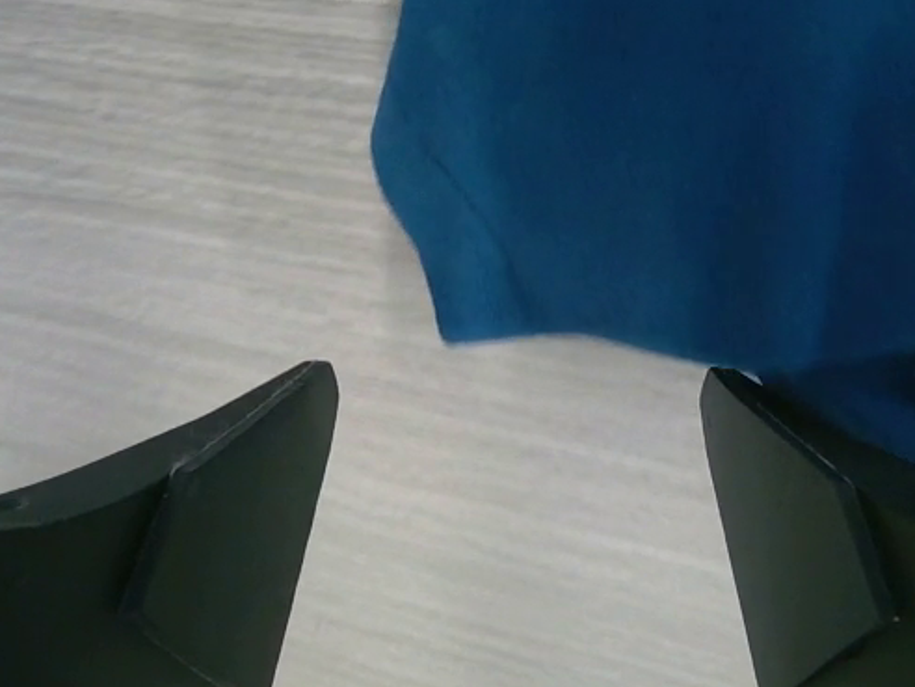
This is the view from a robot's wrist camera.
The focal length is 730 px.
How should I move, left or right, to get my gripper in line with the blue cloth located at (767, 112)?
right
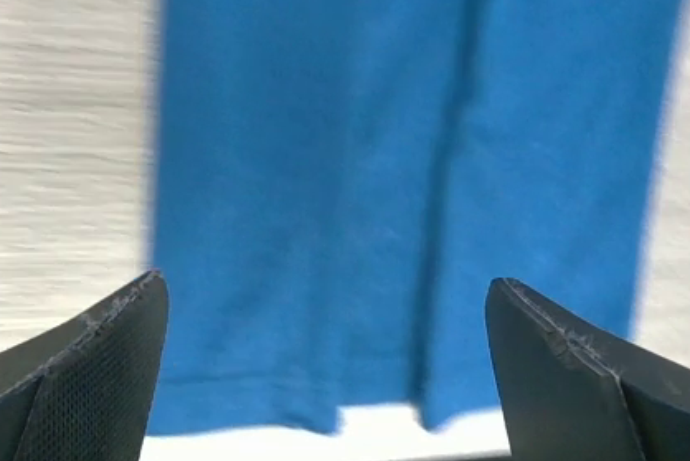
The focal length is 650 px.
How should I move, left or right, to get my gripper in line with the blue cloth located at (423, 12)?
right
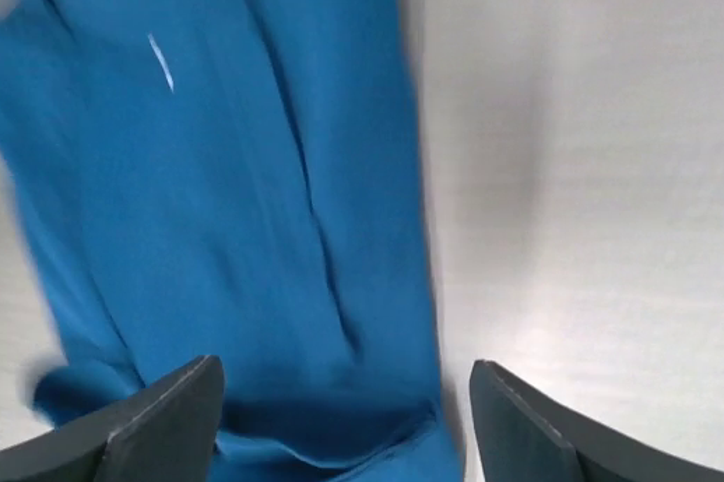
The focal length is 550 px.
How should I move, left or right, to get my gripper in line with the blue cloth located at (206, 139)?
left
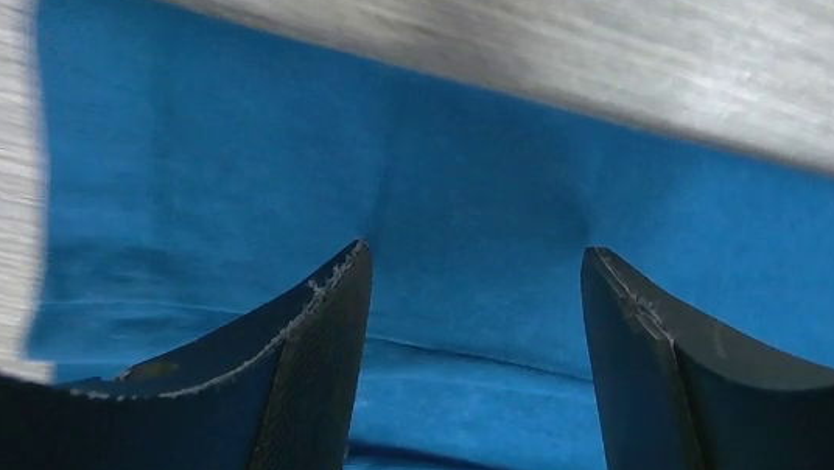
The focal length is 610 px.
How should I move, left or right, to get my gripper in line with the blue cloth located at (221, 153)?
left
